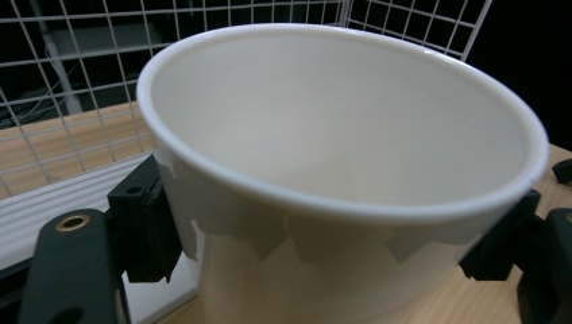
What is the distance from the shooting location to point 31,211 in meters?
0.21

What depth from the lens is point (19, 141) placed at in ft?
0.98

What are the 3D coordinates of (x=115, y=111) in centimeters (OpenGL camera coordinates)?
(-21.3, 6.4, -36.3)

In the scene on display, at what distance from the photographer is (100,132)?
324 millimetres

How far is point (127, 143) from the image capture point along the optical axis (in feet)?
1.02

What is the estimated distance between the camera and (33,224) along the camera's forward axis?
0.20 meters

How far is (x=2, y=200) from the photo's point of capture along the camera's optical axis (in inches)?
8.61

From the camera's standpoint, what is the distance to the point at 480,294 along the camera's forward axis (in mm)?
208

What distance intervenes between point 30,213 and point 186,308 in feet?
0.45

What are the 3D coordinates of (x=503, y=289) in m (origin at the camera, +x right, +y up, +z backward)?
(0.160, -0.093, -0.213)

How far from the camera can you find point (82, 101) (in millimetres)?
1506

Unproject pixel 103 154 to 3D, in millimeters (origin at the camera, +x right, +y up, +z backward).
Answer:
(-183, 8, -292)

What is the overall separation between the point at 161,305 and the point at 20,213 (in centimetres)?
13.4

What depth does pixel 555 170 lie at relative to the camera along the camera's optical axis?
0.32m

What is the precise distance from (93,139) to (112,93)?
1572mm
